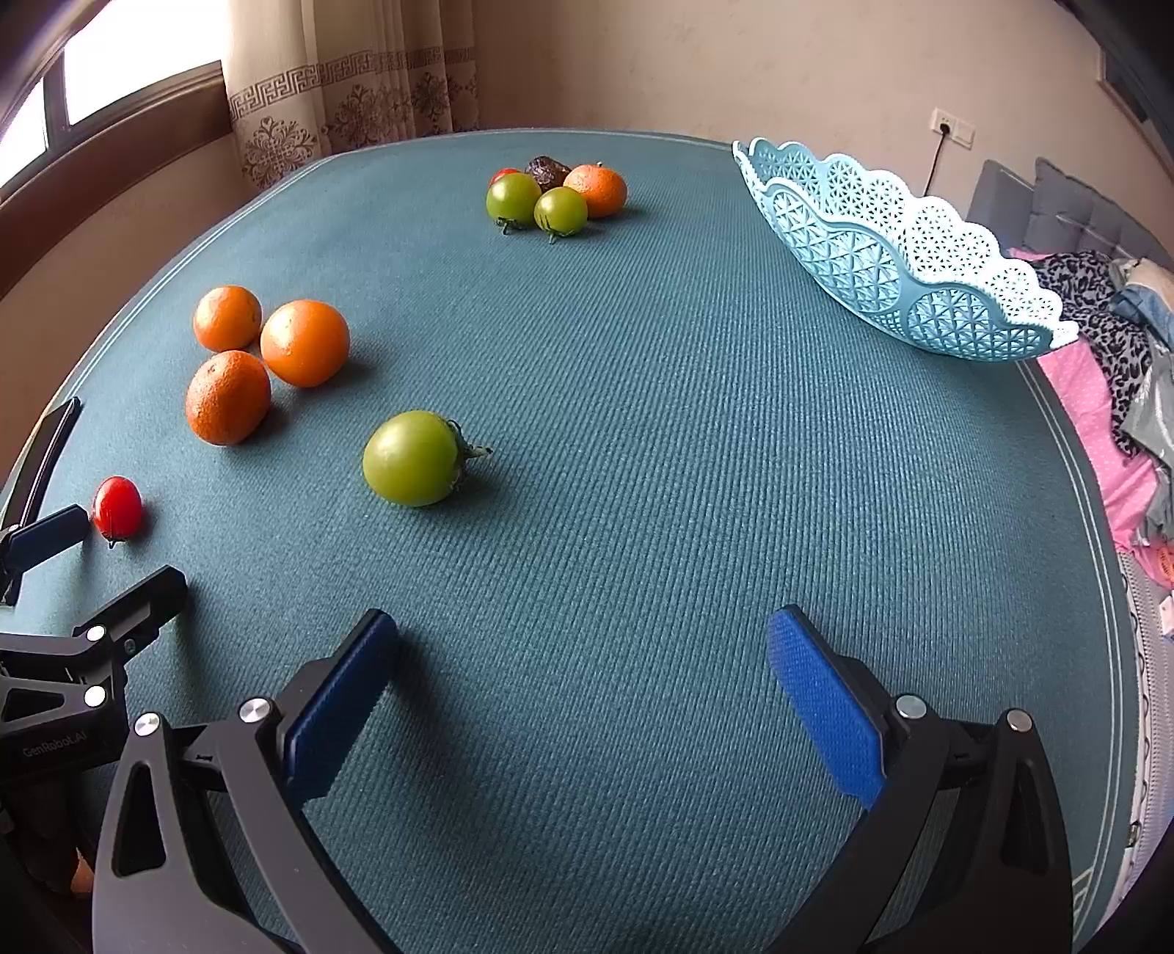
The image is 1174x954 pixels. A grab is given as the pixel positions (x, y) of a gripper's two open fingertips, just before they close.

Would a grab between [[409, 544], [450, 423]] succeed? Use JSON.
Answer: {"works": true}

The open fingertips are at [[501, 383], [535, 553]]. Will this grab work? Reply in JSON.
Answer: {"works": false, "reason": "slips"}

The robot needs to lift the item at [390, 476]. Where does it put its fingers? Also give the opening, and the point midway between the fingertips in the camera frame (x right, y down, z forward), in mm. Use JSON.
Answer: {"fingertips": [[419, 404], [437, 577]], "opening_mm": 66, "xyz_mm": [-47, -2, 131]}

